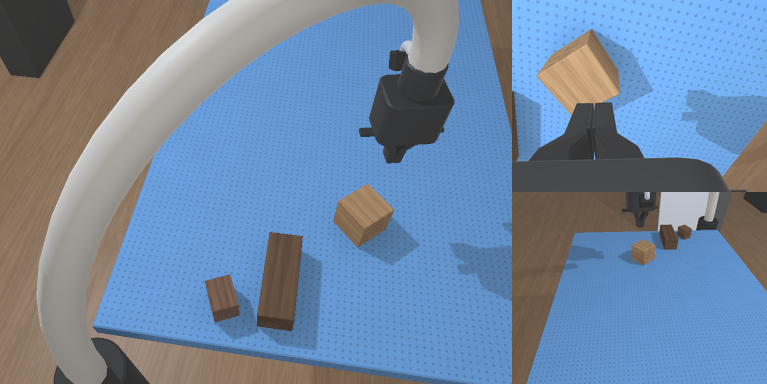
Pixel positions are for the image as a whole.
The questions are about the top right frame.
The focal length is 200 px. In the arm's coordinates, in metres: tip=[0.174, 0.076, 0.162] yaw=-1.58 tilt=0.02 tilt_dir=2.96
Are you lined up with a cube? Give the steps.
Cube: at (581, 73)
Spot straight below the gripper: (603, 43)
Error right in the image ≈ -0.019 m
Error up in the image ≈ -0.010 m
Image right, in the arm's axes = (cos(yaw), sin(yaw)) = (cos(-1.58), sin(-1.58)) = (-0.009, -1.000)
Image up, in the arm's axes = (-sin(yaw), cos(yaw)) = (1.000, -0.009)
Move = error right × image right + error up × image up = -0.019 × (-0.009, -1.000) + (-0.010) × (1.000, -0.009) = (-0.010, 0.019) m
Goal = tip + move = (0.174, 0.076) + (-0.010, 0.019) = (0.164, 0.095) m
Length of the move = √((-0.010)² + 0.019²) = 0.021 m
Lined up (within 0.02 m)? 0.021 ≥ 0.02, so no
